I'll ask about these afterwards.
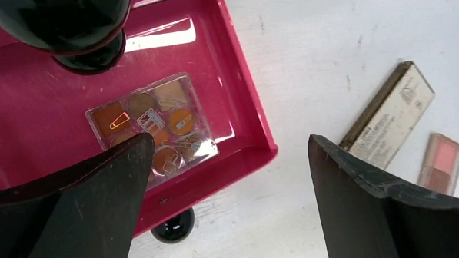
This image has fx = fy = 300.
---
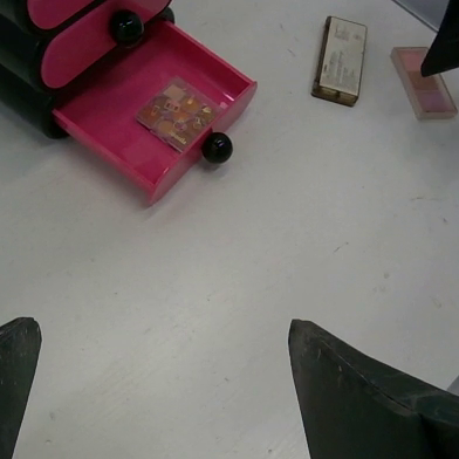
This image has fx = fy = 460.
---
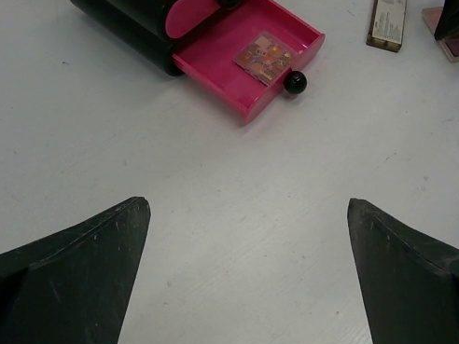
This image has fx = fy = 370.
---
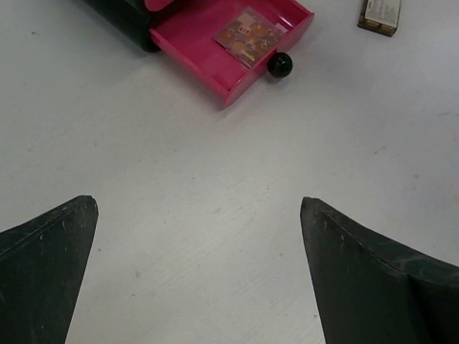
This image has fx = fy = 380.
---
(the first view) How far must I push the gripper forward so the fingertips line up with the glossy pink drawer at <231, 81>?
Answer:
74 mm
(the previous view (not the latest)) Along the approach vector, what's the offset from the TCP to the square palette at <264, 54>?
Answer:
357 mm
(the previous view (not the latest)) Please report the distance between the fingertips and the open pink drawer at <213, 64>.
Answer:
384 mm
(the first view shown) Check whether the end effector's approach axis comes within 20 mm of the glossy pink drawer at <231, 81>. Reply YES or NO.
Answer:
NO
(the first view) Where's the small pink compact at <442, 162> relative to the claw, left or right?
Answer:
right
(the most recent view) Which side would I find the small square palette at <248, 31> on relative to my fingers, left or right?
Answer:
right
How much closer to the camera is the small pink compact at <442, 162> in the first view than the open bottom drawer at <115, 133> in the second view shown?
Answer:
134 mm
